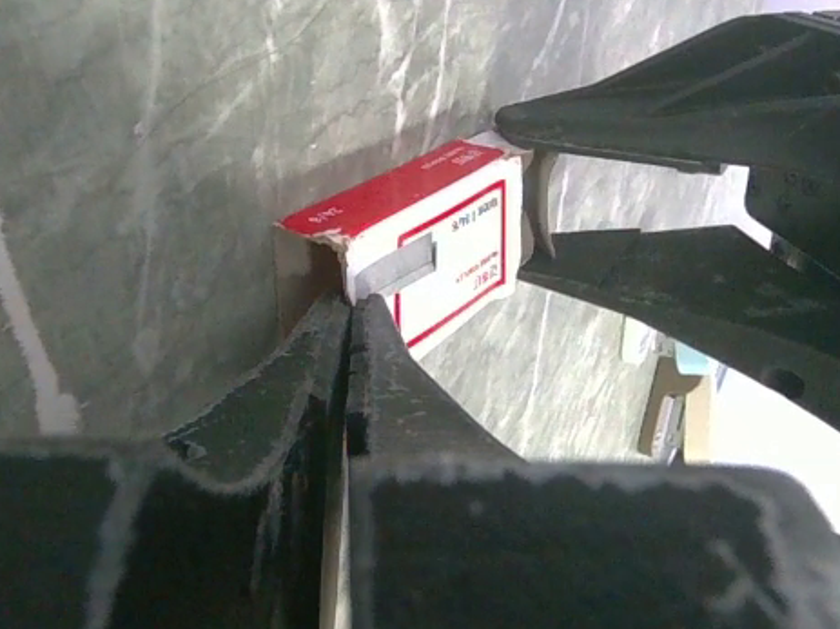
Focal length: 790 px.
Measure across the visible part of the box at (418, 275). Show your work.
Physical size ≈ 3.9 cm
Endpoints: (374, 178), (446, 336)
Size in pixels = √((446 − 374)² + (336 − 178)²) = 174 px
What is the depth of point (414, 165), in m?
0.176
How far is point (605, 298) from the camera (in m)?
0.207
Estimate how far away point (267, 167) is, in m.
0.138
